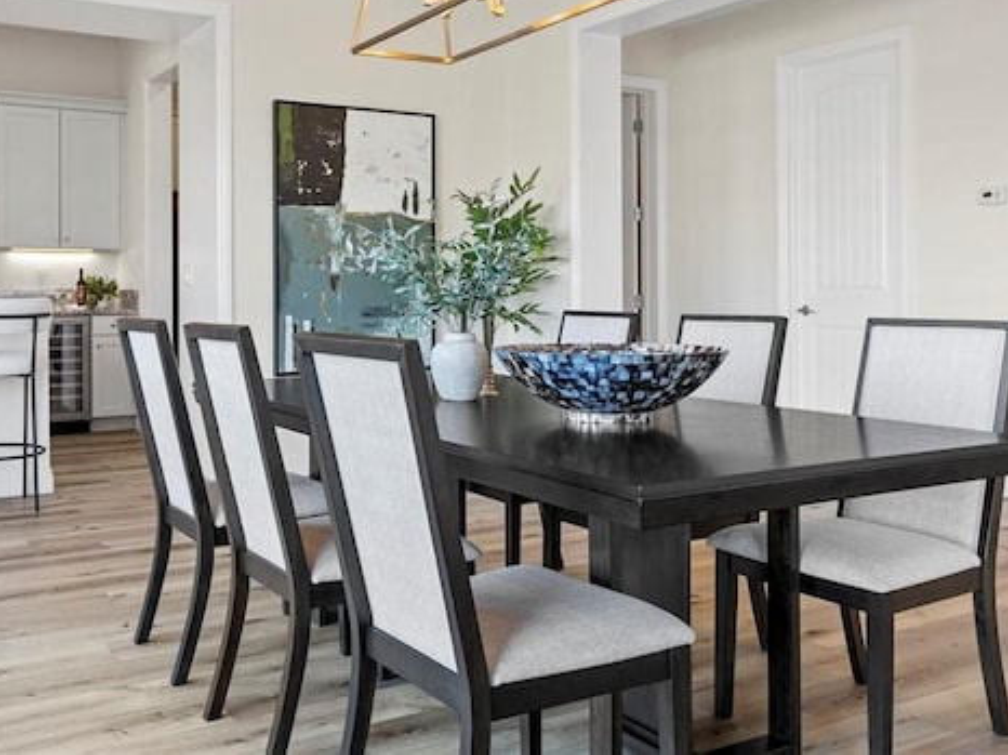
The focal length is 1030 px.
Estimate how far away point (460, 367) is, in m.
2.75
